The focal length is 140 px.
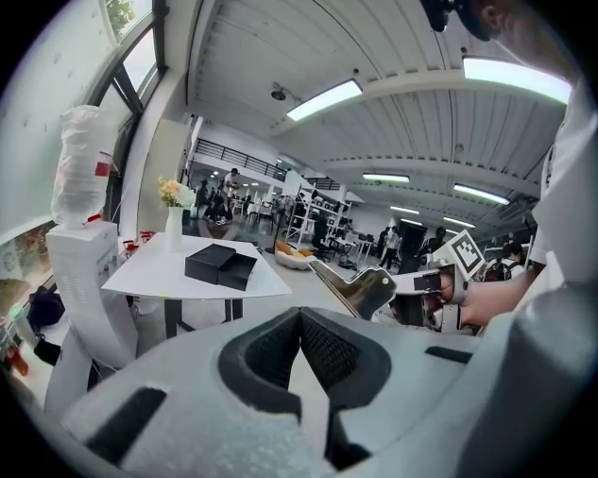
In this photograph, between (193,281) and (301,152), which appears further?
(301,152)

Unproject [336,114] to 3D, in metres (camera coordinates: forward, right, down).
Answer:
(1.941, 0.656, -2.137)

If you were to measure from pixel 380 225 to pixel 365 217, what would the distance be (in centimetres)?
68.5

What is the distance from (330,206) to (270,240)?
2157 millimetres

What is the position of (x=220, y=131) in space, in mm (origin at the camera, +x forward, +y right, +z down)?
(4861, -3421, -4693)

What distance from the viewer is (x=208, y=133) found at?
4807 millimetres

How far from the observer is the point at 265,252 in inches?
130.14

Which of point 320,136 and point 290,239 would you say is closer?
point 320,136

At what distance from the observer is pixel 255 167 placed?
513.7 cm

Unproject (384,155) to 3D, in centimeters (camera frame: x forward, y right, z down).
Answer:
(269.0, 194.2, -190.2)

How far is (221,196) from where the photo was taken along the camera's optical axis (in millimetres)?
2788

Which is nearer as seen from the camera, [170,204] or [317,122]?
[170,204]

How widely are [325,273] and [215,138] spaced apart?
24.468 ft

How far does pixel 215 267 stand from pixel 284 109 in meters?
2.983

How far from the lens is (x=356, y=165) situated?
3.402 meters

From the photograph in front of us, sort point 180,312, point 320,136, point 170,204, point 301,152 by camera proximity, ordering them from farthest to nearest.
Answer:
point 301,152
point 320,136
point 180,312
point 170,204

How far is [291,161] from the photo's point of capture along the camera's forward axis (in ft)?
16.886

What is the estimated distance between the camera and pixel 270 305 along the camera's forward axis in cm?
162.1

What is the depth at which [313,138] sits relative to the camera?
2.943 metres

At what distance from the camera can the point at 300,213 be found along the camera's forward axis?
432.0 cm

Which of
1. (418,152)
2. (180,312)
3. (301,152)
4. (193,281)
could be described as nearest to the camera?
(193,281)

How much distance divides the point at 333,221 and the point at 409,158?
289.4 centimetres

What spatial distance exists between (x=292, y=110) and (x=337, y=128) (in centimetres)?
109.4
